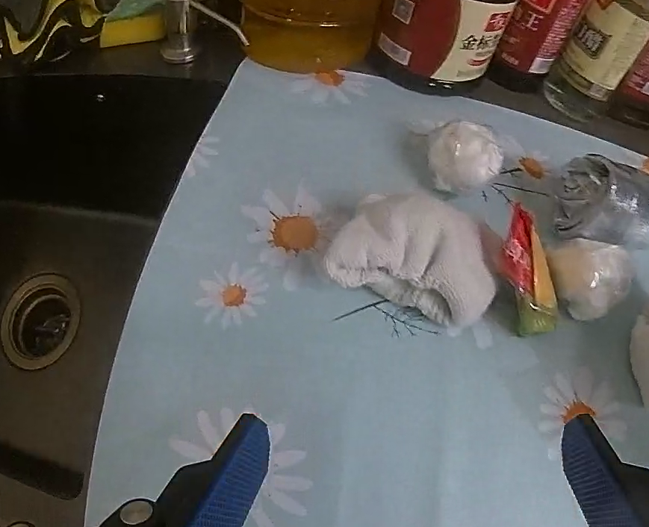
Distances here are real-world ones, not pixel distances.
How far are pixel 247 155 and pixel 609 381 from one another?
267 millimetres

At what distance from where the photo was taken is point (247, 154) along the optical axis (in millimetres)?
295

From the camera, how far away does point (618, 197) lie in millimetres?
231

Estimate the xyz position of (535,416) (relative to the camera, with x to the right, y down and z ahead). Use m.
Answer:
(0.111, 0.082, 0.217)

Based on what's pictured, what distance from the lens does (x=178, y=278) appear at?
0.244 meters

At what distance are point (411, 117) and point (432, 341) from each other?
17.8 cm

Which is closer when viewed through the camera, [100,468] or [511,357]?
[100,468]

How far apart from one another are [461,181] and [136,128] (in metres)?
0.290

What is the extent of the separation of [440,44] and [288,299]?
21.7 centimetres

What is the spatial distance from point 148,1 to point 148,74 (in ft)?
0.265

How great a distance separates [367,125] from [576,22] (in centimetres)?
20.2

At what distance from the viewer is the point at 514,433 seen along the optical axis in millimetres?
212

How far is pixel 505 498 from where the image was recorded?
0.634 ft

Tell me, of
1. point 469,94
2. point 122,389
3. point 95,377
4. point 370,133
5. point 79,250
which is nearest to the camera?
point 122,389

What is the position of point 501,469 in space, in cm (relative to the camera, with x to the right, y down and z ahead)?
(8.6, 10.3, 20.1)

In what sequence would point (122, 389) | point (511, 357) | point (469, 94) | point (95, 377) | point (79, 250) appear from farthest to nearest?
point (79, 250) > point (95, 377) > point (469, 94) > point (511, 357) > point (122, 389)

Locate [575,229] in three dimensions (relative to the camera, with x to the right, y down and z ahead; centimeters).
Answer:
(15.2, -2.3, 25.2)

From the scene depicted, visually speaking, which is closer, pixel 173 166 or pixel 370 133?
pixel 370 133

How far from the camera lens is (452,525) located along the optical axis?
0.186m

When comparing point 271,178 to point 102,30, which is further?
point 102,30

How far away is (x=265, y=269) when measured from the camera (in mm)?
252

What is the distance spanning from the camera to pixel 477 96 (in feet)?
1.171

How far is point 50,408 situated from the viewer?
383 mm
